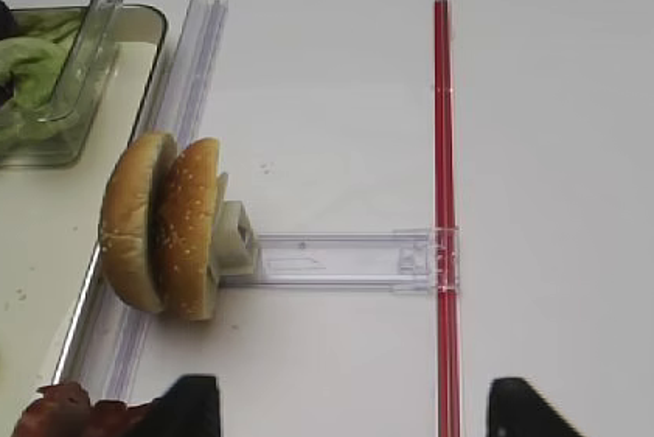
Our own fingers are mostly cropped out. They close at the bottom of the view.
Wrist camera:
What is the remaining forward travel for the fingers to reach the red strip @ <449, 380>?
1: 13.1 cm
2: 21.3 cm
2
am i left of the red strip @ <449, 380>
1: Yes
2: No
1
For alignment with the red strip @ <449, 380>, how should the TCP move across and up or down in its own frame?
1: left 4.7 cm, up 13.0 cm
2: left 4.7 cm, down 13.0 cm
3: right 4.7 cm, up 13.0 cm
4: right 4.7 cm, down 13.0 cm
4
